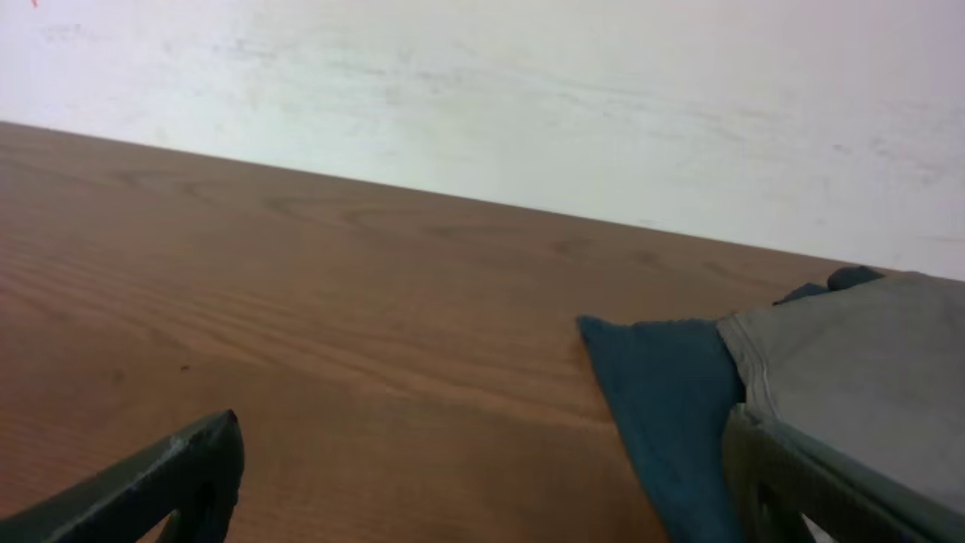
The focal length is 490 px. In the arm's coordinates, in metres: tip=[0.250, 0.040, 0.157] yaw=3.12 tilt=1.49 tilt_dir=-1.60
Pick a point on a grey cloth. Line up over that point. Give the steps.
Grey cloth: at (849, 355)
Spot straight below the gripper: below the picture
Offset right in the picture ≈ 0.272 m
Offset up in the picture ≈ 0.207 m
Picture right, in the arm's axes = (cos(yaw), sin(yaw)) = (cos(3.12), sin(3.12)) = (-1.000, 0.022)
Picture up, in the arm's axes = (-sin(yaw), cos(yaw)) = (-0.022, -1.000)
Move = offset right * picture right + offset up * picture up = 0.272 * (-1.000, 0.022) + 0.207 * (-0.022, -1.000) = (-0.277, -0.201) m
Target = tip + move = (0.250, 0.040) + (-0.277, -0.201) = (-0.027, -0.161) m
Length of the move = sqrt((-0.277)^2 + (-0.201)^2) = 0.342 m
Lined up before moving (within 0.02 m)? 0.342 >= 0.02, so no
